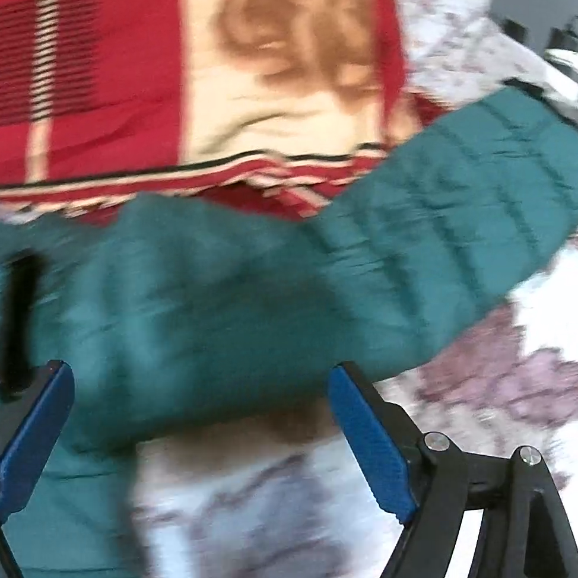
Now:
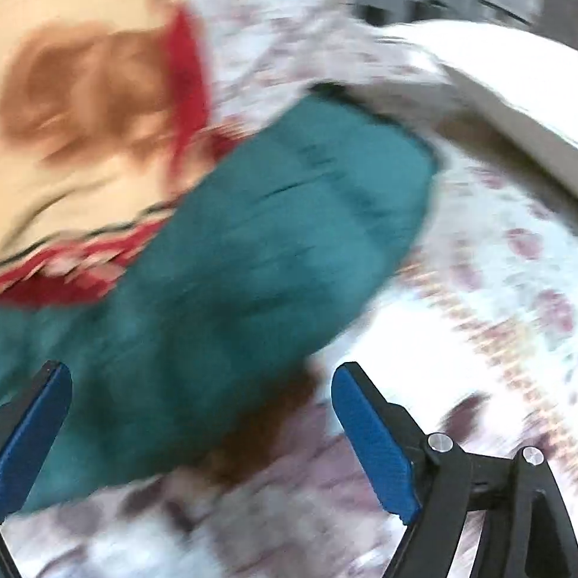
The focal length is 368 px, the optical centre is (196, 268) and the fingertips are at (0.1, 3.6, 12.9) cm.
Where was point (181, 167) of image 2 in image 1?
[393, 116]
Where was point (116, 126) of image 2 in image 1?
[328, 67]
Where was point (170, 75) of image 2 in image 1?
[374, 36]
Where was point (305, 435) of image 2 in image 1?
[494, 355]
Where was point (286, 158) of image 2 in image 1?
[499, 130]
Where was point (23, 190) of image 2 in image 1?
[233, 101]
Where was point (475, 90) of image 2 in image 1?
out of view
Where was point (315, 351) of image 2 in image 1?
[517, 283]
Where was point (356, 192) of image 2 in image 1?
[550, 169]
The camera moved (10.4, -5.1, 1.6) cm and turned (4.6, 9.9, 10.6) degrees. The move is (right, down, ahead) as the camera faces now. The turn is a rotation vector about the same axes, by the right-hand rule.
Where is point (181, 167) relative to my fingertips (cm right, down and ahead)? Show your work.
Match in image 1: (393, 116)
Lens distortion: too large to triangulate
Estimated depth ≈ 27.7 cm
Right of the camera ≈ -1.1 cm
Down from the camera ≈ -7.8 cm
From the fingertips = (right, down, depth) - fingertips = (-1.1, -7.8, 27.7) - (0.1, 3.6, 12.9) = (-1.2, -11.4, 14.8) cm
Between the fingers? no
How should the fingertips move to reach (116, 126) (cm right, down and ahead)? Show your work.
Match in image 1: (328, 67)
Lens distortion: too large to triangulate
Estimated depth ≈ 29.6 cm
Right of the camera ≈ -7.0 cm
Down from the camera ≈ -12.2 cm
From the fingertips = (right, down, depth) - fingertips = (-7.0, -12.2, 29.6) - (0.1, 3.6, 12.9) = (-7.1, -15.8, 16.7) cm
Between the fingers? no
